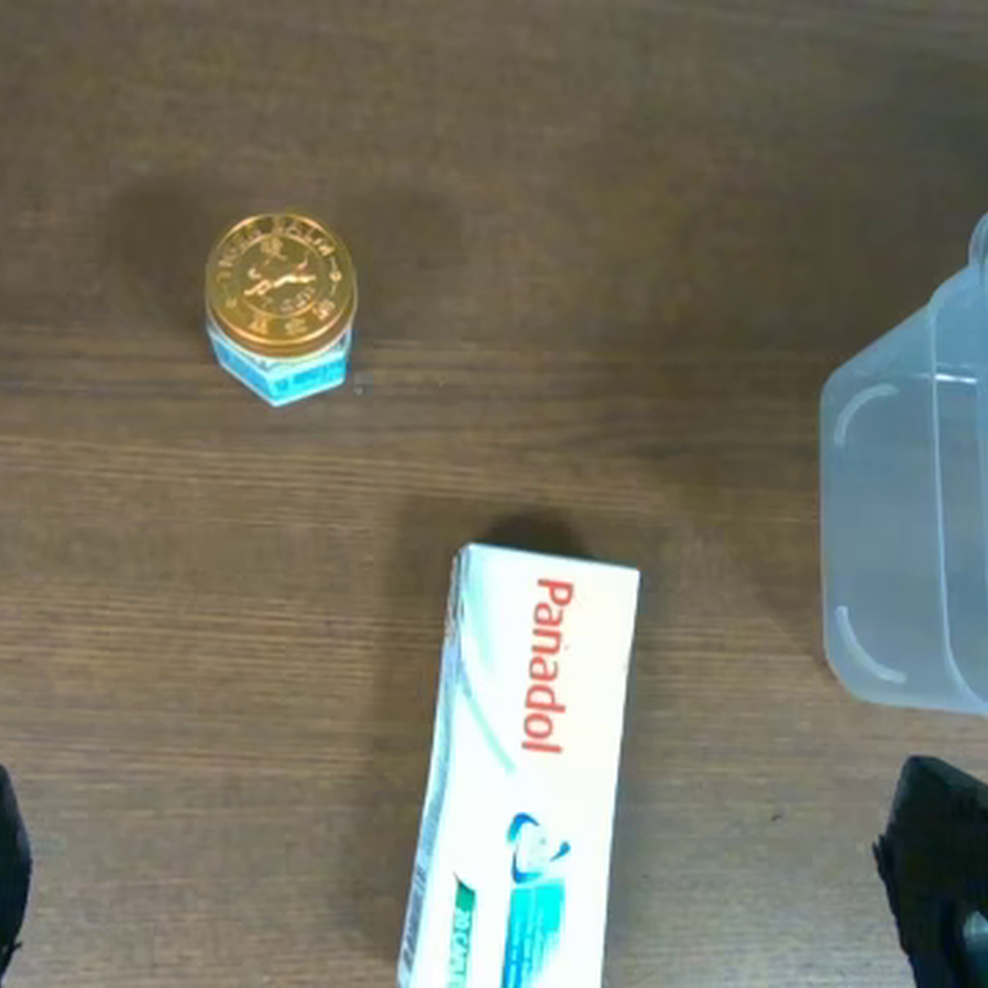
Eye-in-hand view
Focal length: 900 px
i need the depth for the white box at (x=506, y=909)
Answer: It's 23.0 centimetres away.
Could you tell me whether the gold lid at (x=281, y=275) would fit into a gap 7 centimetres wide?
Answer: yes
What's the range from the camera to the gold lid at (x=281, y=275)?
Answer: Close to 23.5 centimetres.
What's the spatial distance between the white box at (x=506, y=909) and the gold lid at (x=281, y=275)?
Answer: I'd say 17.5 centimetres.
